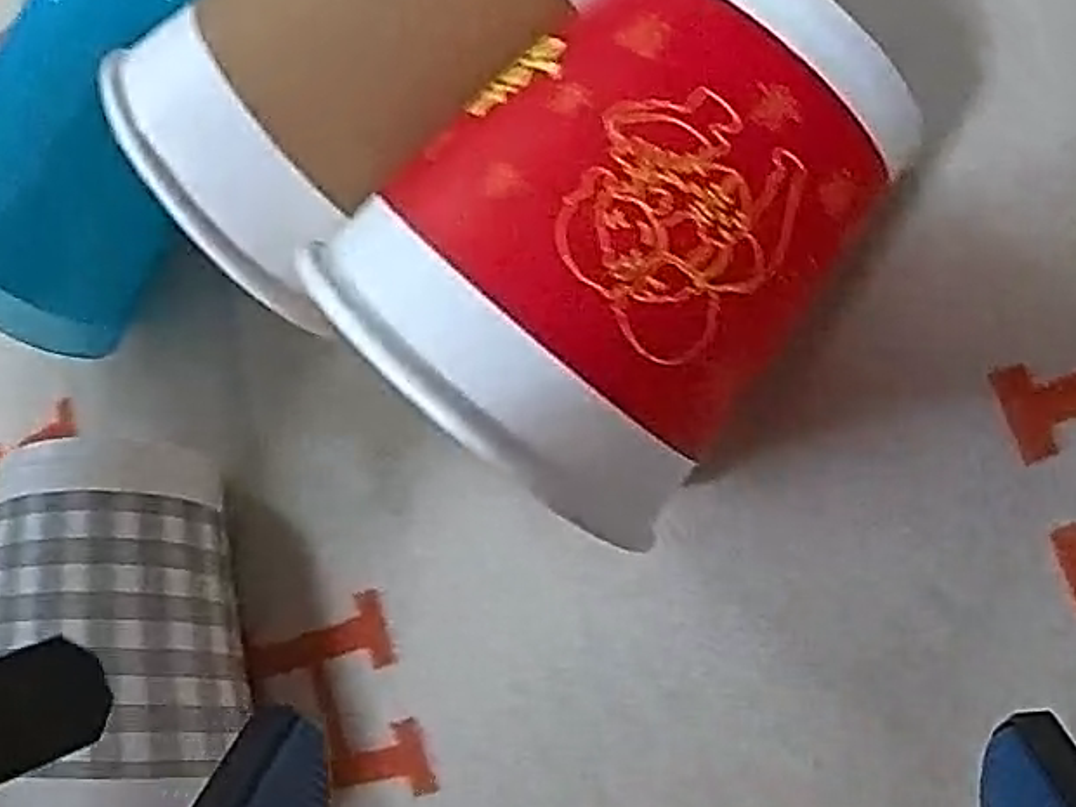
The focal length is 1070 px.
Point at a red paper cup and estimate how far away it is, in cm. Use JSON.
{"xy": [580, 276], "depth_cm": 13.7}
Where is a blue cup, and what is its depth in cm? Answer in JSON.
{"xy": [30, 228], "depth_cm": 20.5}
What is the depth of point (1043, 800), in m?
0.100
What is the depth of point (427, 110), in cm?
16.5
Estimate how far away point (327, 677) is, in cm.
22.5
